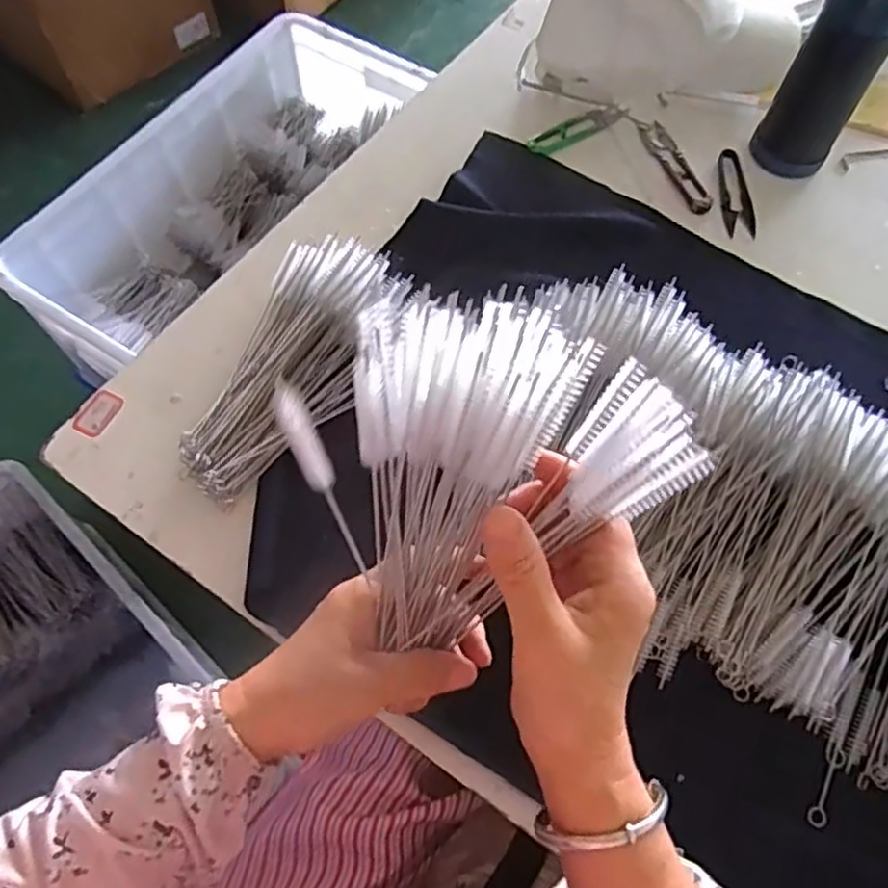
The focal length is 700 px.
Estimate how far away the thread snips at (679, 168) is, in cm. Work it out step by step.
Opposite edges: (644, 123), (708, 212)
Real size ~ 10.3 cm
Size in pixels = sqrt((708 - 644)**2 + (212 - 123)**2) = 110 px
Depth = focal length * real size / size in pixels = 700 * 10.3 / 110 = 65.5 cm
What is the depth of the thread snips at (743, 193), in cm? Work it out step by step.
Opposite edges: (734, 150), (750, 237)
Real size ~ 8.3 cm
Size in pixels = sqrt((750 - 734)**2 + (237 - 150)**2) = 88 px
Depth = focal length * real size / size in pixels = 700 * 8.3 / 88 = 66.0 cm
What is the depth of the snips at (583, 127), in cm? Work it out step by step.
Opposite edges: (530, 150), (621, 108)
Real size ~ 9.7 cm
Size in pixels = sqrt((621 - 530)**2 + (150 - 108)**2) = 100 px
Depth = focal length * real size / size in pixels = 700 * 9.7 / 100 = 67.9 cm
